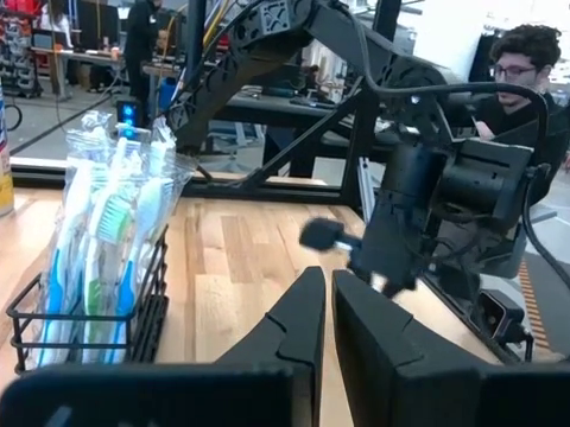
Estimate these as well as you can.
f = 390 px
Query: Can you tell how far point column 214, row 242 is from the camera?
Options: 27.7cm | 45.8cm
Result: 45.8cm
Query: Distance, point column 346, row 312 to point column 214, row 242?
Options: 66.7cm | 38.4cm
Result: 38.4cm
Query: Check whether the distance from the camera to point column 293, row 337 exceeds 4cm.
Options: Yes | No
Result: Yes
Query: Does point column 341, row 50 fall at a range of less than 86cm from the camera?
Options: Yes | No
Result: Yes
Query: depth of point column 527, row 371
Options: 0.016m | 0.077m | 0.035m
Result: 0.035m
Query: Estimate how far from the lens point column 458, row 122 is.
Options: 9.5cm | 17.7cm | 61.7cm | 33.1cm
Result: 33.1cm
